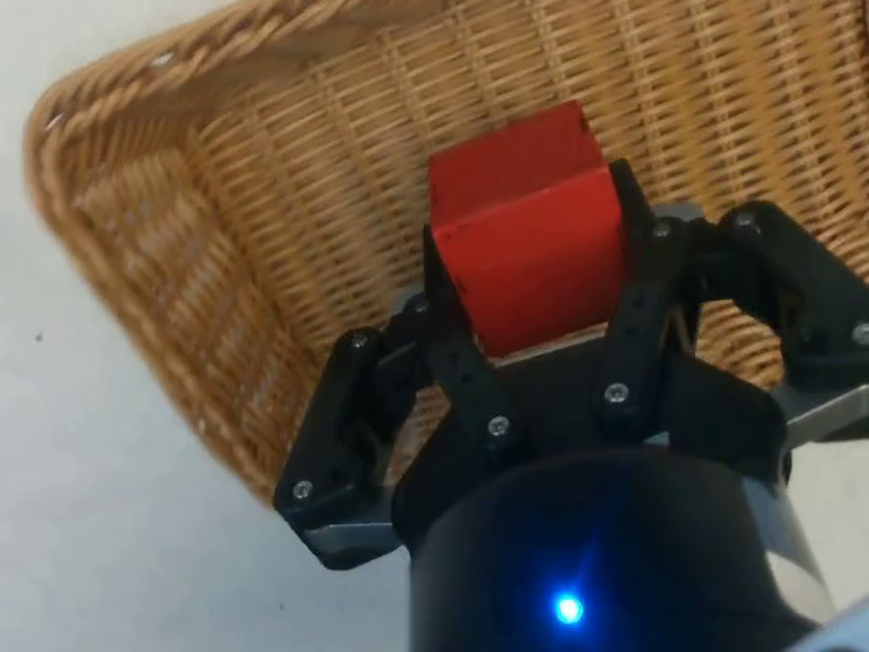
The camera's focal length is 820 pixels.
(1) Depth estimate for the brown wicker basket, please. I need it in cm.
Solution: The z-distance from the camera to the brown wicker basket is 31.0 centimetres.
